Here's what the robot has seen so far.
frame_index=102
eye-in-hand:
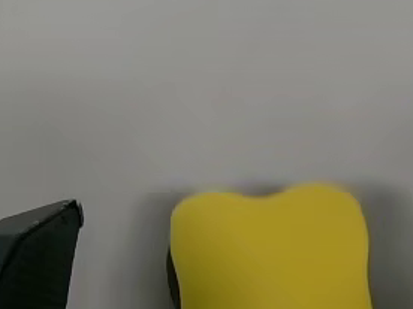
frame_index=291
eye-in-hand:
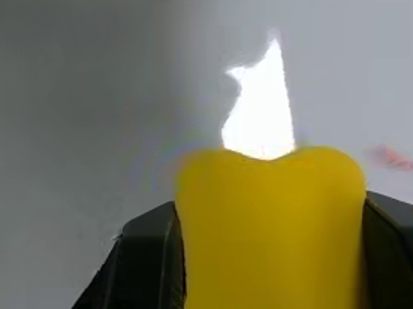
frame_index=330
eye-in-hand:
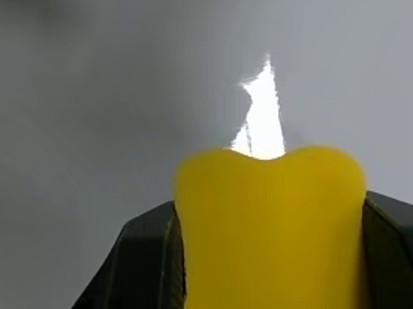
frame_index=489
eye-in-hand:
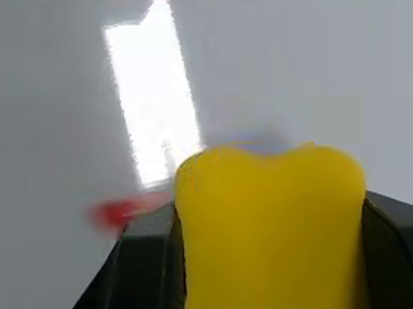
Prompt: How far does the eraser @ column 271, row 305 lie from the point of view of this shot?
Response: 8.3 cm

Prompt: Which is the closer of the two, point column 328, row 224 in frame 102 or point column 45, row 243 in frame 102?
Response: point column 45, row 243 in frame 102

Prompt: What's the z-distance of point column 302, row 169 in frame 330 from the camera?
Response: 9.5 cm

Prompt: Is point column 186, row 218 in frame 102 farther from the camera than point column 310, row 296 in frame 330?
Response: yes

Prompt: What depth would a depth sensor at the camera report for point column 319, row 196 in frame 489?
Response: 9.1 cm

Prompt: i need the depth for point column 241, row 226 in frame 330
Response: 9.0 cm

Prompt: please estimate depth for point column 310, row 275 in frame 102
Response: 10.2 cm

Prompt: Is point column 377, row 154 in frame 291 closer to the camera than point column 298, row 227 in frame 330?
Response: no

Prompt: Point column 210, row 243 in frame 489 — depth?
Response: 8.7 cm

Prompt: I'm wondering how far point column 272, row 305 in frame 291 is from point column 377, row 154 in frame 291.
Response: 5.7 cm

